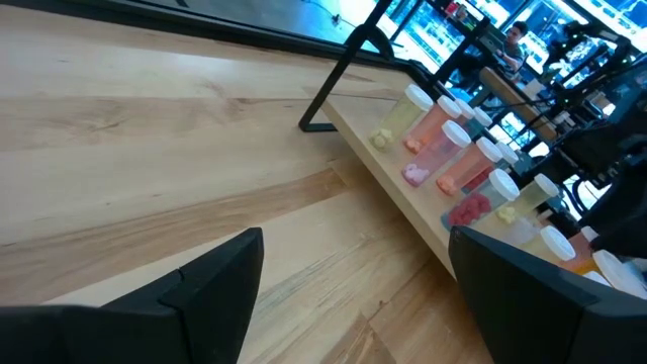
In this photo, is the pink bottle at (450, 142) on the left or the right side of the gripper?
Answer:
right
From the pale yellow bottle at (414, 104), is the gripper toward the left or right edge of the image?
Answer:
left
how far and which way, in camera directions (left/right, up/down, forward/back), is the pale yellow bottle at (414, 104) from the white cap at (503, 185)?
Answer:
left by 6.1 centimetres, up by 6.8 centimetres, forward by 2.7 centimetres
